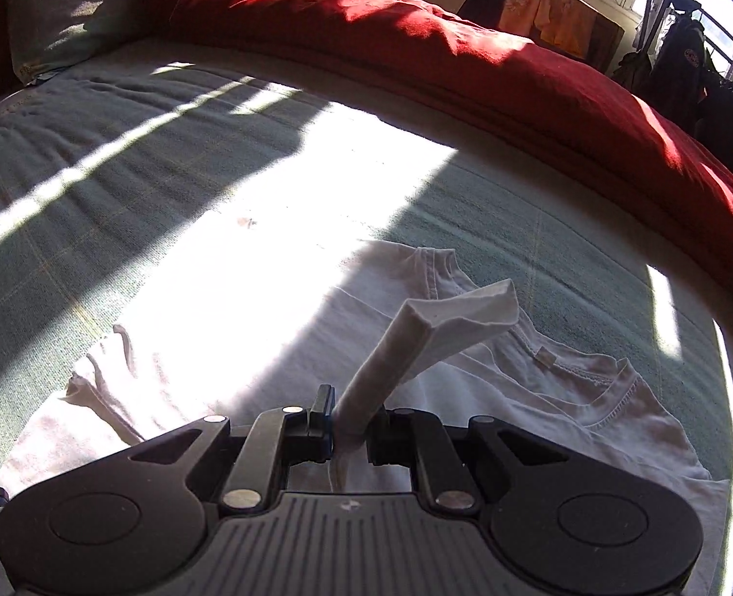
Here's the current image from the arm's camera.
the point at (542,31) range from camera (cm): 100.7
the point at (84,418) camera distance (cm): 13.7
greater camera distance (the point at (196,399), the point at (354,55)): point at (354,55)
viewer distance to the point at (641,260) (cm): 35.6
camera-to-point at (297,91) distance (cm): 42.8
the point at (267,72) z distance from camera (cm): 46.4
